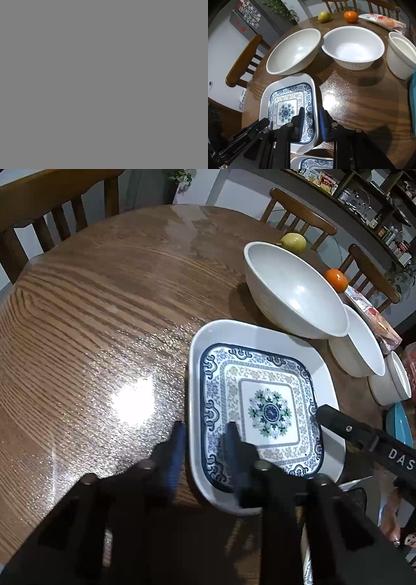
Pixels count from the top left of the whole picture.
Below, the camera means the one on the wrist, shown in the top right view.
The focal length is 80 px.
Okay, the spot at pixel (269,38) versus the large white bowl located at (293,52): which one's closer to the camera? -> The large white bowl located at (293,52).
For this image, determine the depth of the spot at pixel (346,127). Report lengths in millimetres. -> ~104 millimetres.
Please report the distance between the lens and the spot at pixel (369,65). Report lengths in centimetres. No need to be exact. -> ~10 centimetres.
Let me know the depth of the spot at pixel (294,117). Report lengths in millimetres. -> ~95 millimetres.
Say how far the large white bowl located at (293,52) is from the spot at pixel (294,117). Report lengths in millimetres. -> ~179 millimetres.
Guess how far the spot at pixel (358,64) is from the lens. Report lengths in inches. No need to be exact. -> ~4 inches.
